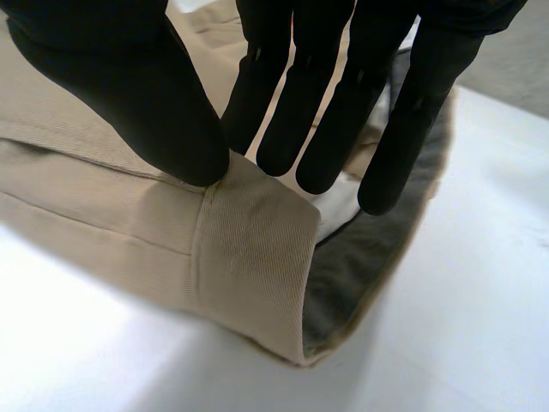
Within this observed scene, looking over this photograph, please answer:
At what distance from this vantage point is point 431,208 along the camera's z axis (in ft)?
0.798

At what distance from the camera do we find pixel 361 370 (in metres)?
0.151

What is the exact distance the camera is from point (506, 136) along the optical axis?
378mm

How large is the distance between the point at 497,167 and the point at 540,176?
0.044m

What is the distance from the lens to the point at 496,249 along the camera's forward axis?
222 millimetres

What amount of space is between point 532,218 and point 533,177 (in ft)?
0.260

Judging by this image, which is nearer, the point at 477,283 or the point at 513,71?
the point at 477,283

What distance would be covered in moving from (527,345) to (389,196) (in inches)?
5.20

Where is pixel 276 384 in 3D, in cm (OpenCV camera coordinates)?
(0.2, 7.6, 14.1)

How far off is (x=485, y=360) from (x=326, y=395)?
8.6 centimetres

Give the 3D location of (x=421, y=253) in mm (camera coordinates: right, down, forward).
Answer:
(92, 31, 206)

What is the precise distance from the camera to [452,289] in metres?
0.191

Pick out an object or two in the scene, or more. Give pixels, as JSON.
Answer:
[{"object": "waistband", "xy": [249, 250]}]

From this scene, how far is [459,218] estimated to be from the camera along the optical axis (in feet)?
0.782

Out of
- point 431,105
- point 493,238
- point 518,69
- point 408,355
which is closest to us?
point 431,105

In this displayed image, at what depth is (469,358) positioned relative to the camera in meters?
0.164

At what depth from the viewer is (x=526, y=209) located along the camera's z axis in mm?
263

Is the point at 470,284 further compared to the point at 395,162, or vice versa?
the point at 470,284
